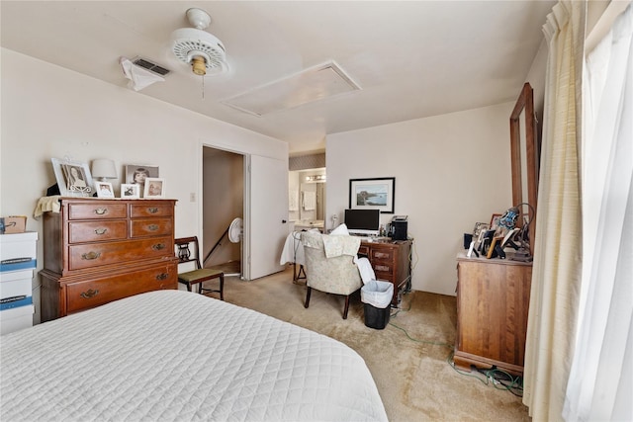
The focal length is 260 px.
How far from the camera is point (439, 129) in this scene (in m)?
3.40

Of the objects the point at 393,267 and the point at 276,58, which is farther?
the point at 393,267

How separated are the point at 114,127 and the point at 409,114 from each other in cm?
333

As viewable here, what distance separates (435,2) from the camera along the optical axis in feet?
4.82

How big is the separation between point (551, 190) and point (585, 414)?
3.14 ft

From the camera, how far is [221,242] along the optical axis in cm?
529

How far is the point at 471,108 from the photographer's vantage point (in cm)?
315

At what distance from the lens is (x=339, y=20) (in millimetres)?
1616

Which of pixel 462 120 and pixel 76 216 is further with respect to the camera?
pixel 462 120

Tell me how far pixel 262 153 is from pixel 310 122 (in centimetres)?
108

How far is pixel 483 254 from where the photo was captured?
1960 mm

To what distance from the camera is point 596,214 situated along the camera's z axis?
1.08 m

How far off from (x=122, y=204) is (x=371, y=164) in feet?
10.2

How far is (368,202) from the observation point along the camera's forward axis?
395cm

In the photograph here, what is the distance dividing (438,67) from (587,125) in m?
1.35

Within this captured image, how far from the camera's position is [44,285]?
6.72 ft

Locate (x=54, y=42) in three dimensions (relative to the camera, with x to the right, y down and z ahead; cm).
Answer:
(-189, -121, 185)

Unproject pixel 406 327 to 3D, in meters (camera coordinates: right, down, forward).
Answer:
(0.88, 1.15, 2.52)

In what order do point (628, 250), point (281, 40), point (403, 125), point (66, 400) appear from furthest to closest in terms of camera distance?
1. point (403, 125)
2. point (281, 40)
3. point (628, 250)
4. point (66, 400)

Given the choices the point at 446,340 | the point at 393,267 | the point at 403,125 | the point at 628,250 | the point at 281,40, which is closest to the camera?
the point at 628,250

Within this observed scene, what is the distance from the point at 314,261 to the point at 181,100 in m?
2.33

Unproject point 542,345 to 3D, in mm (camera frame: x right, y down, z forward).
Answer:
(1105, 658, 1254)

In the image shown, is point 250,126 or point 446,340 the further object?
point 250,126
